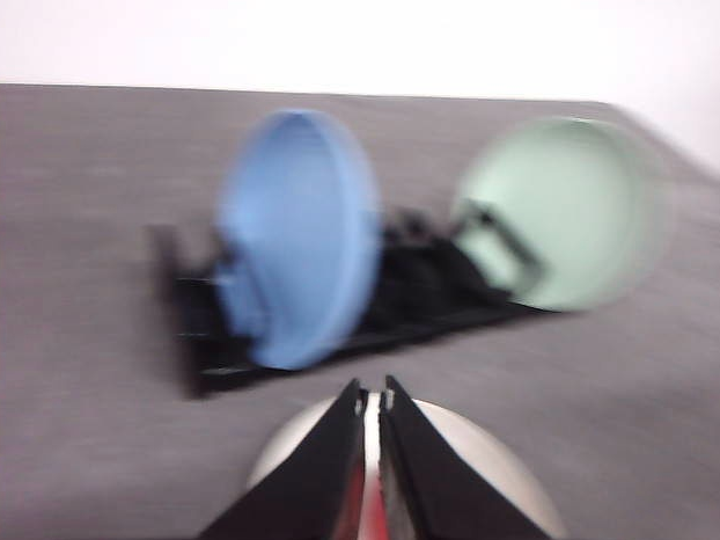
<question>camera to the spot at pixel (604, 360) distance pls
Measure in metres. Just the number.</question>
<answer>0.53</answer>
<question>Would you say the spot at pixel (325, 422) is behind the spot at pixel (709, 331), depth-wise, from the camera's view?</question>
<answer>no</answer>
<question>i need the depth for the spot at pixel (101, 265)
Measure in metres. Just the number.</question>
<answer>0.49</answer>
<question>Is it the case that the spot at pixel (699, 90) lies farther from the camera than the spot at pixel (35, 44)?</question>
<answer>yes</answer>
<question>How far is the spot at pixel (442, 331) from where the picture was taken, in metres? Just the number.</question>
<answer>0.51</answer>
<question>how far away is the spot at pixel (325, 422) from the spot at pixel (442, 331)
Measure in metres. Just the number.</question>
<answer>0.41</answer>
